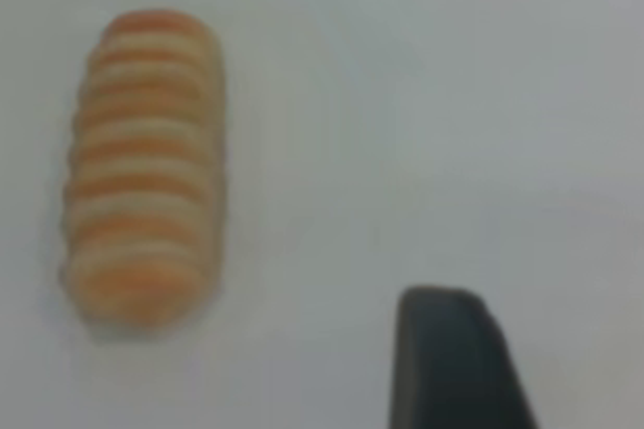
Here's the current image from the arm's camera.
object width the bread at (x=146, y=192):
6.1 cm
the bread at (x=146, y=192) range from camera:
48.7 cm
